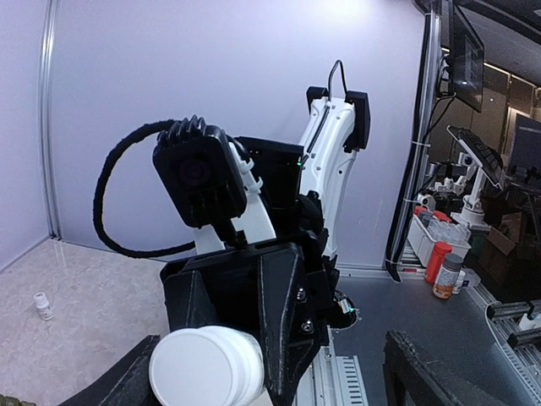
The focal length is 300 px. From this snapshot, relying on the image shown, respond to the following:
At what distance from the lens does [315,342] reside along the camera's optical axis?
151 millimetres

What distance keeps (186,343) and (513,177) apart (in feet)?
15.509

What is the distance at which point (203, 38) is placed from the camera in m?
0.616

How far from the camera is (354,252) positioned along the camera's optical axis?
0.780 metres

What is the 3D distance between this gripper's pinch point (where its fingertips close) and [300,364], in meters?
0.051

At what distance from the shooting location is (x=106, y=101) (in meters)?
0.669

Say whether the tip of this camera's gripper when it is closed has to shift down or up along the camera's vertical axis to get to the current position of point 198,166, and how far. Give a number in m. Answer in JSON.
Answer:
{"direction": "up", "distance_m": 0.068}

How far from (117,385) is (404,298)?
71.5 cm

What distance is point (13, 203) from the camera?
0.593 meters

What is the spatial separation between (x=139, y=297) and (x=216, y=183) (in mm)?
539

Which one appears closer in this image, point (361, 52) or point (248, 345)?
point (248, 345)

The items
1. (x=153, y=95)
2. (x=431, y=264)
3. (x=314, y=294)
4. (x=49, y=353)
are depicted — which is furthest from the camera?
(x=431, y=264)

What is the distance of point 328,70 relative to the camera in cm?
63.3

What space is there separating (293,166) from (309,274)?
102 mm

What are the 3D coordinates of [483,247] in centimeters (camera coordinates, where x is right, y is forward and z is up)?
(219.3, 252.6, -45.5)

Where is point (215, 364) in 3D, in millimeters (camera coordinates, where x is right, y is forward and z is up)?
(-16, 76, -46)

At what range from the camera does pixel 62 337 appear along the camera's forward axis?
410 millimetres

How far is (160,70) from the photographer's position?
64.3cm

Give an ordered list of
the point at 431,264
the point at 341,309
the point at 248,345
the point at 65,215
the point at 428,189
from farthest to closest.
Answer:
the point at 428,189
the point at 65,215
the point at 431,264
the point at 341,309
the point at 248,345

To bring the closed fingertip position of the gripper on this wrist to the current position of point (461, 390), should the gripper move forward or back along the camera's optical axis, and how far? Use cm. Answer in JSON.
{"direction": "back", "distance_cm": 4.2}

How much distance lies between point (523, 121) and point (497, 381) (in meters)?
4.470

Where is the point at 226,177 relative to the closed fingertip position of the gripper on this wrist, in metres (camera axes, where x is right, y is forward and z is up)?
(-0.022, 0.046, 0.063)

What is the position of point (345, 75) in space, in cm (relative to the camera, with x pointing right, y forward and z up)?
(17.0, 63.5, 29.5)

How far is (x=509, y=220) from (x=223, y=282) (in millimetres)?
3315

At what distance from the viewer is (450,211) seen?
3.966 feet

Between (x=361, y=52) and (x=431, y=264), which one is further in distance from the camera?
(x=431, y=264)

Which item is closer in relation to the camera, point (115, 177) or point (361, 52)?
point (361, 52)
